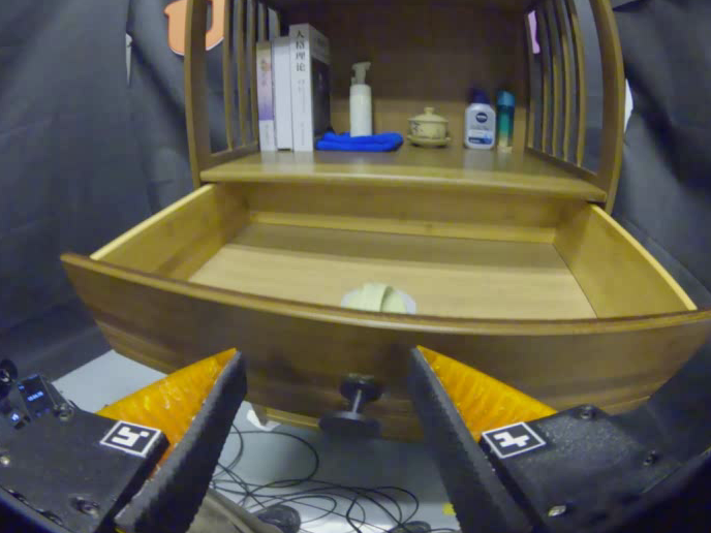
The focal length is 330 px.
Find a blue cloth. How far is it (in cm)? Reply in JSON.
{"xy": [359, 142], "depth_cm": 56.4}
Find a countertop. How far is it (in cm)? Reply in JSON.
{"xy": [387, 170], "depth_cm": 39.5}
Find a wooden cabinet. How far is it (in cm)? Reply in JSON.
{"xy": [402, 55], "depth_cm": 60.3}
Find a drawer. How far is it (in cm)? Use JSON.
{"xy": [387, 334], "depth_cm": 14.3}
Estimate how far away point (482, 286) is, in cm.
35.4
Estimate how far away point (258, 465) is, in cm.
45.4
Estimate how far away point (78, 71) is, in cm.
76.1
